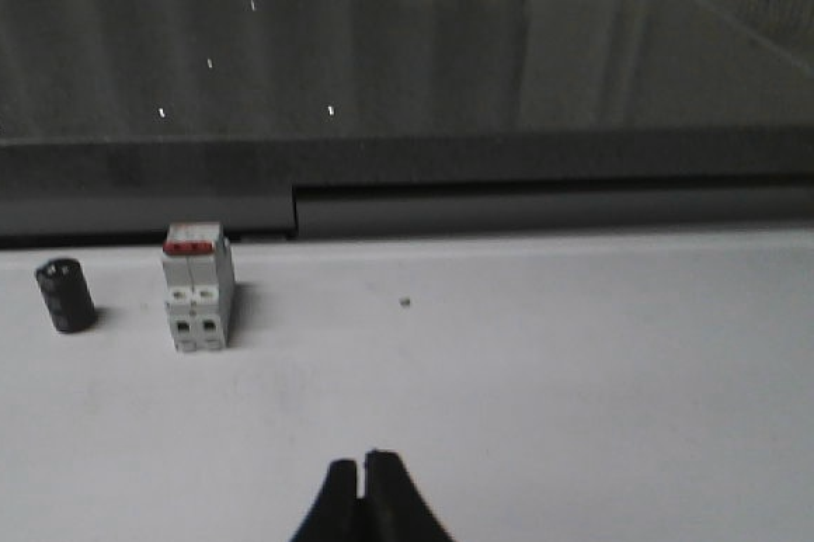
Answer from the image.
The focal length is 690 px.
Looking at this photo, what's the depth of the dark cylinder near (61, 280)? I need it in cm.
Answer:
Maybe 47.1cm.
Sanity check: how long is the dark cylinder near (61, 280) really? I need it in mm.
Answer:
Best guess, 52mm.
